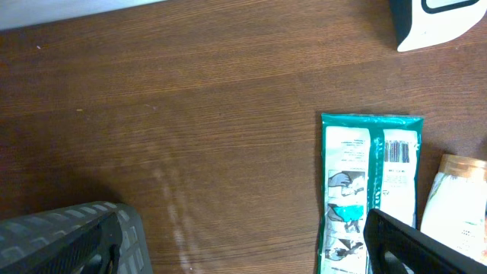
| the green packet at (370, 147) lateral displacement relative to the gripper | Right by 178 millimeters |
| the barcode at (396, 153) distance (gripper tips) | 328 millimeters |
| the green packet at (370, 147) approach depth from fingertips | 234 millimeters |
